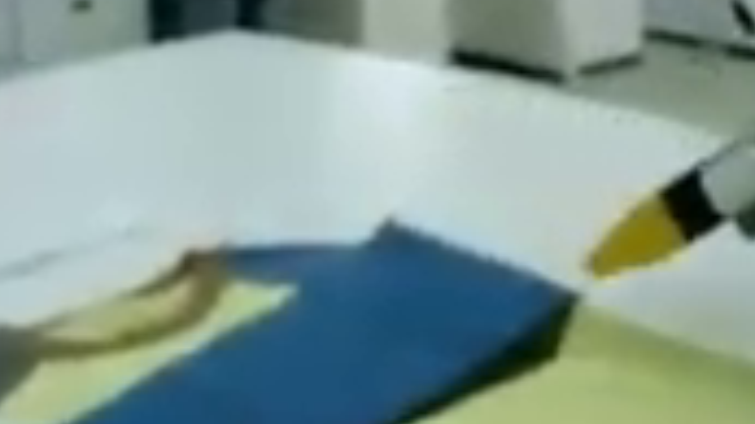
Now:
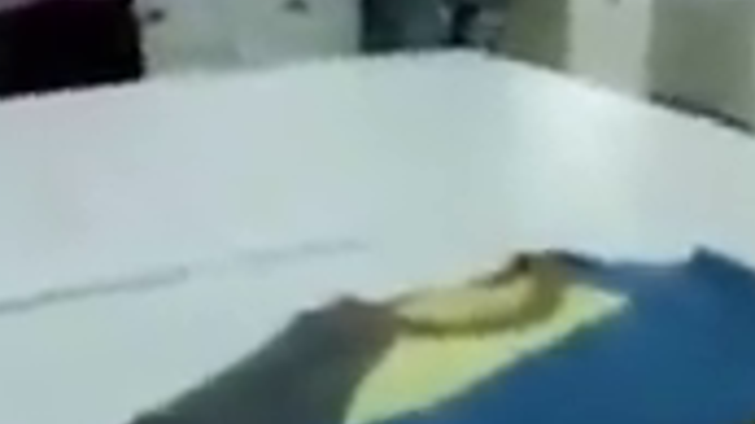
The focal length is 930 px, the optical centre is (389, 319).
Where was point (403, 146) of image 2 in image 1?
[126, 147]
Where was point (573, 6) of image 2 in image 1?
out of view
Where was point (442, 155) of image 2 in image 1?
[162, 151]
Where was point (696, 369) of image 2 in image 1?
[361, 356]
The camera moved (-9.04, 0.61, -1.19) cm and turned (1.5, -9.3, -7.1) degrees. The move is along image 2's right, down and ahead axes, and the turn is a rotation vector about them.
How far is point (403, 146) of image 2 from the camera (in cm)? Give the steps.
In image 1: (126, 147)
Lens distortion: too large to triangulate
Depth ~ 78.9 cm
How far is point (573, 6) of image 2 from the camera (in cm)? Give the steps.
In image 1: out of view, so can't triangulate
Depth ~ 288.4 cm
